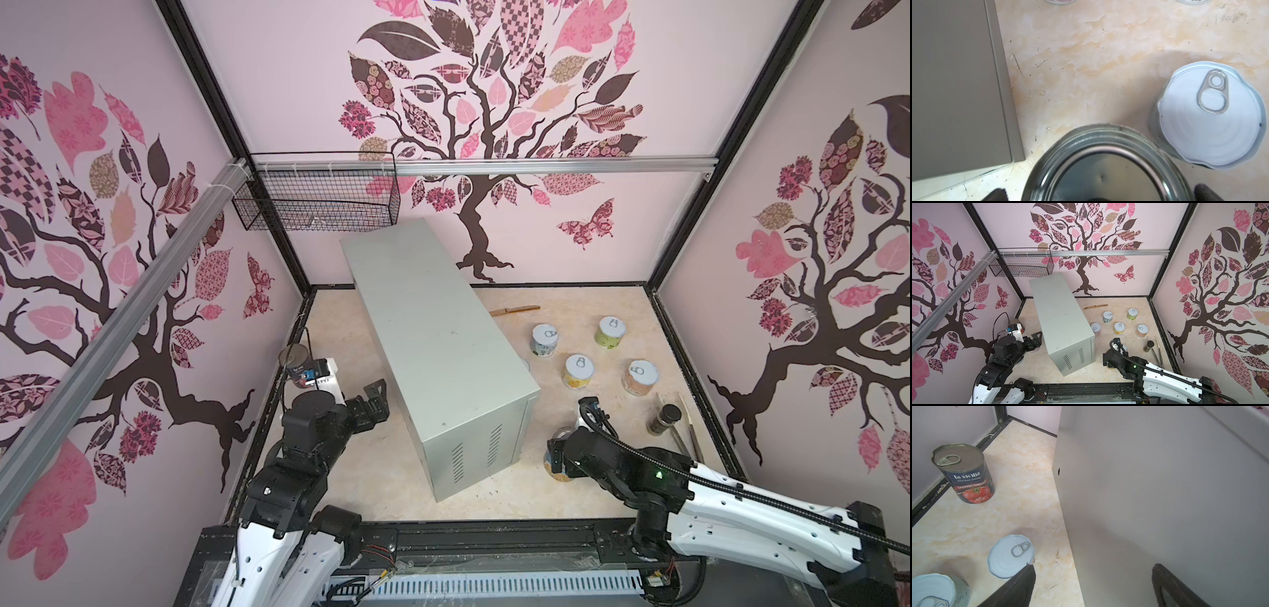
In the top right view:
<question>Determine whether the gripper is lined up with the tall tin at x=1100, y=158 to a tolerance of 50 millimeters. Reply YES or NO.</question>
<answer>YES</answer>
